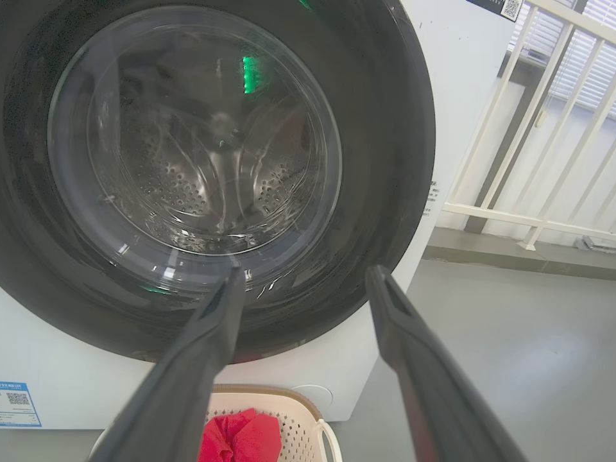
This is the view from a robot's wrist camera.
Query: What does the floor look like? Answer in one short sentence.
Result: The floor is smooth and grey.
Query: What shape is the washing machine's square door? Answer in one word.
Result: Round
Query: Next: the spot at (58, 443) or the spot at (68, 344), which is closer to the camera?
Result: The spot at (68, 344) is the nearer one.
Query: Need the farther of the spot at (552, 47) and the door at (171, 160) from the camera.
Result: The spot at (552, 47) is the farther one.
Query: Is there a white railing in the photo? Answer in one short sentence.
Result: Yes, there is a white railing at the upper right.
Query: Depth-wise, which is further back, the spot at (444, 29) or the spot at (577, 357)?
Result: The spot at (577, 357), it's more distant.
